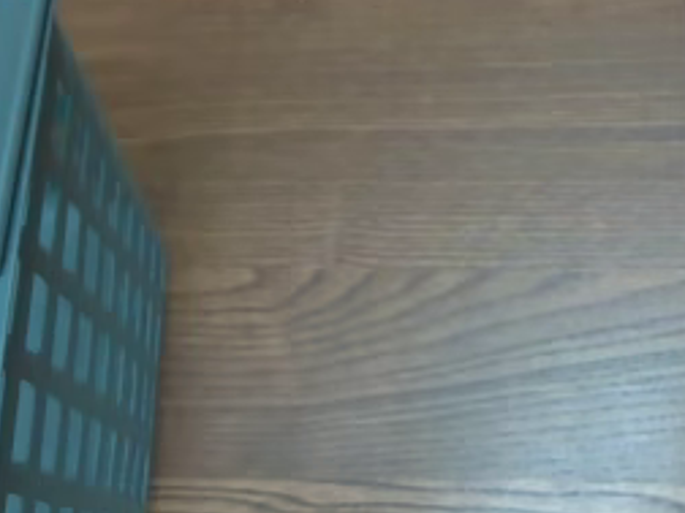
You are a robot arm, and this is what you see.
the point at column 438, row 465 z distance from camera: 47.1 centimeters.
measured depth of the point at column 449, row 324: 49.9 centimeters.
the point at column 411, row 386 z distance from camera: 48.9 centimeters.
